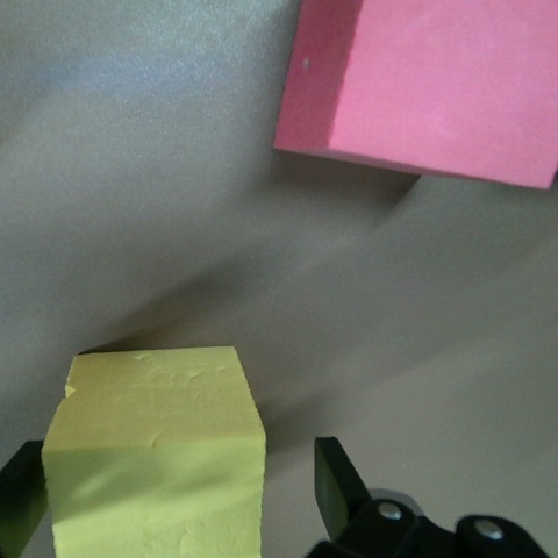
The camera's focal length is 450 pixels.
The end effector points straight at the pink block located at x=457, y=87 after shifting 6 cm to the right and 11 cm up.
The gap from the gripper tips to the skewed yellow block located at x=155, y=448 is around 5 cm.
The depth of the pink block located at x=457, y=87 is 10 cm.
